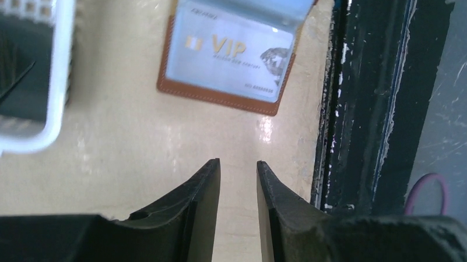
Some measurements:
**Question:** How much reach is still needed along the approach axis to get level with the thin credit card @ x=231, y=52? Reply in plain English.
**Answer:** The thin credit card @ x=231, y=52 is 91 millimetres ahead.

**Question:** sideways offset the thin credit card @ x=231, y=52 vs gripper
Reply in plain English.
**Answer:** 7 millimetres left.

